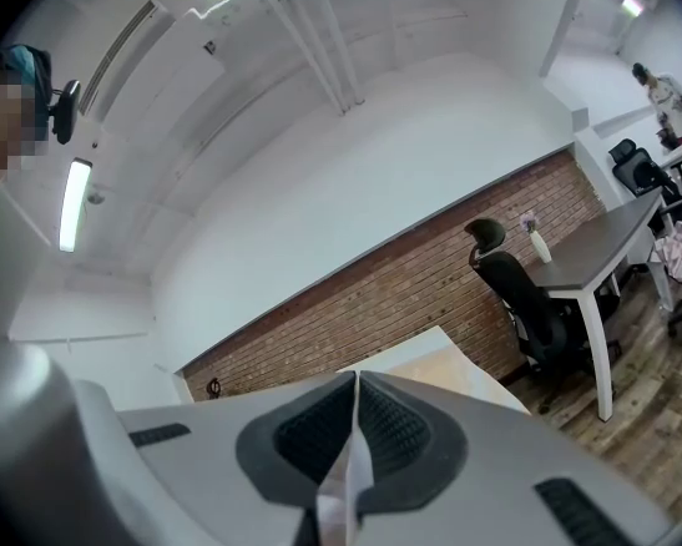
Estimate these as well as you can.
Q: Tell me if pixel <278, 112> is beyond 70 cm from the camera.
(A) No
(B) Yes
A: (B)
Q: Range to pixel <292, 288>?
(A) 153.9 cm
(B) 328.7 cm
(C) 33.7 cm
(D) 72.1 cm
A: (A)
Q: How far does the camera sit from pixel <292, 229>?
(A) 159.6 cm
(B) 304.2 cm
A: (A)
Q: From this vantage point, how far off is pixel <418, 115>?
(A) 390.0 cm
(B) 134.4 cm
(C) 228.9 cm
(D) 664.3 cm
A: (B)
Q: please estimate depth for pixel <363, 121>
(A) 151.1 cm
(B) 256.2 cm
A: (A)
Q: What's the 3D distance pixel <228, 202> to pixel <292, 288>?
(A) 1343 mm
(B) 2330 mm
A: (A)
